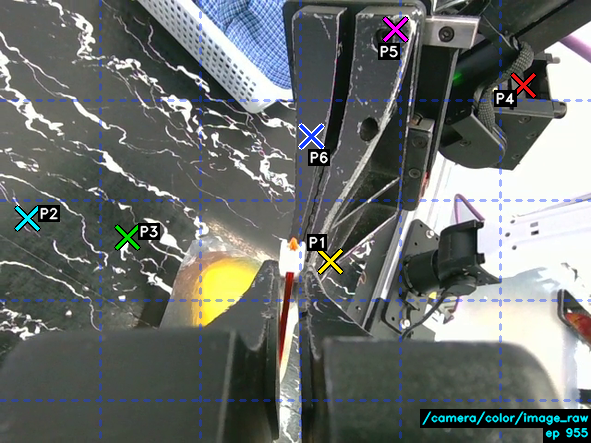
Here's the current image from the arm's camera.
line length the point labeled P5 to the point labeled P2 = 388 mm
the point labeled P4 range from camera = 236 mm
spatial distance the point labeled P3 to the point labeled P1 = 307 mm
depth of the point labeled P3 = 397 mm
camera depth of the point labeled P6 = 157 mm
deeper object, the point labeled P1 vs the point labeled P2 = The point labeled P2
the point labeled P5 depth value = 125 mm
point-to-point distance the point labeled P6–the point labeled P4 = 172 mm
